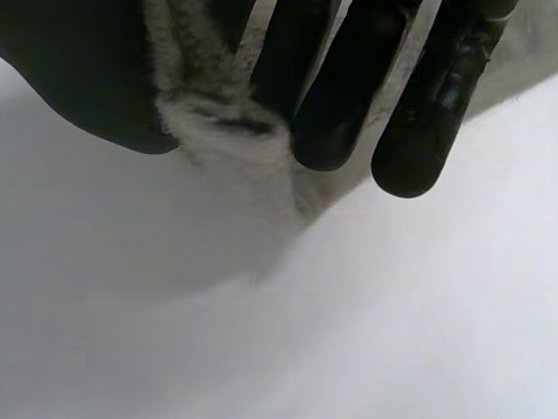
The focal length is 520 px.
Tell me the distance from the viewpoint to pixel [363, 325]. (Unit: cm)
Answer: 19.0 cm
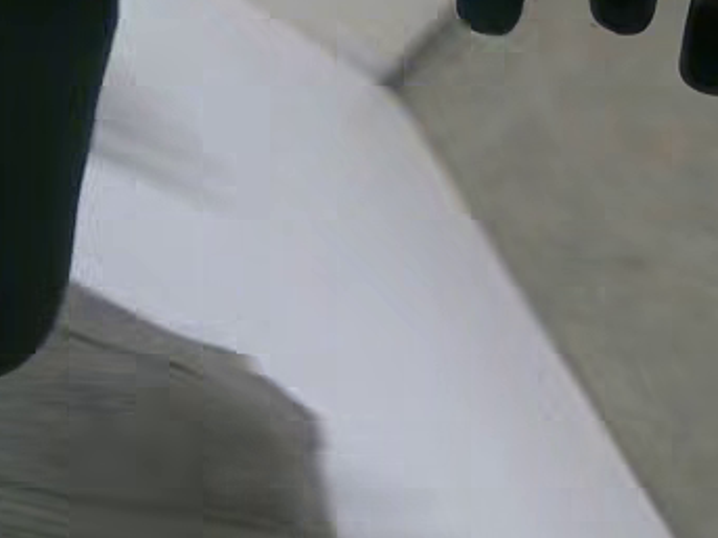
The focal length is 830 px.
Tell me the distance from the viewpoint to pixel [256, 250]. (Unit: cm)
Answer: 45.3 cm
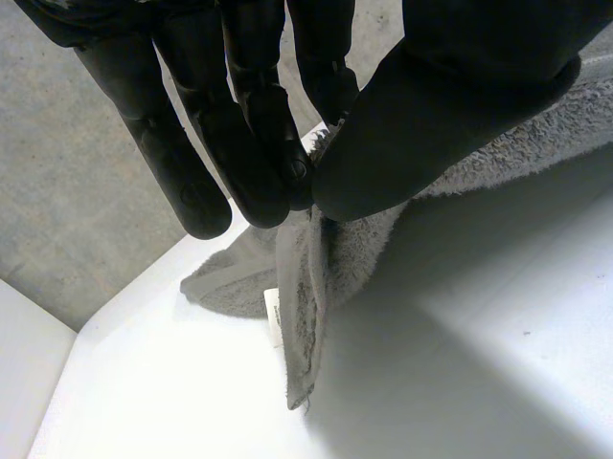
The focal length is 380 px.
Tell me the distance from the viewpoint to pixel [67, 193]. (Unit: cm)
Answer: 59.3 cm
